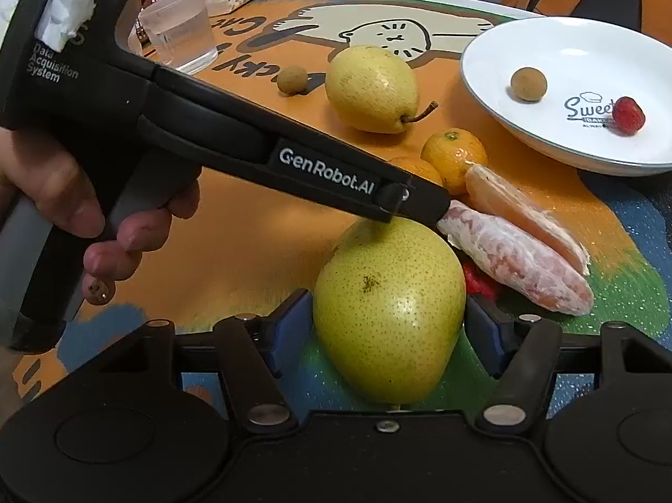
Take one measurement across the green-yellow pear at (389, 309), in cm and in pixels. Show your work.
Actual size ≈ 5.1 cm
Opposite edges: (317, 278), (458, 339)
Apparent size = sqrt((458 - 317)^2 + (339 - 278)^2) = 154 px
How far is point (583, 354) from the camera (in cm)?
8.0
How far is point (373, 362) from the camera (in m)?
0.111
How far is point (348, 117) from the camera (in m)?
0.275
